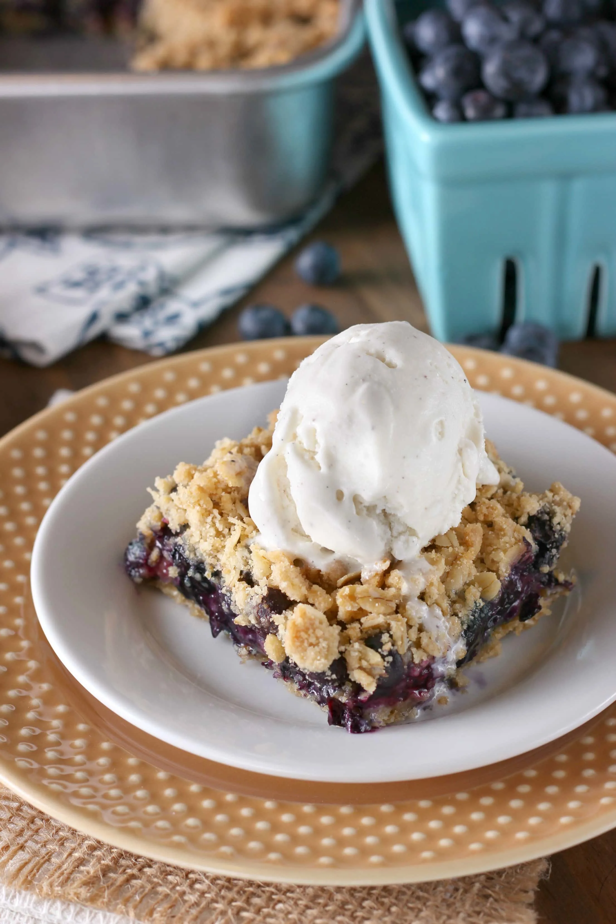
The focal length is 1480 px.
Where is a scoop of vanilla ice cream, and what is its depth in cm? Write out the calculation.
Pixel: (370, 450)
Opposite edges: (295, 555), (442, 346)
Span in the image = √((442 - 295)² + (555 - 346)²) = 256 px
Physical span ≈ 6.7 cm
Depth = focal length × physical span / span in the image = 1480 × 6.7 / 256 = 38.7 cm
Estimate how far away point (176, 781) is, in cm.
37.7
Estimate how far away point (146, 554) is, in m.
0.43
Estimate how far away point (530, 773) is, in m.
0.37
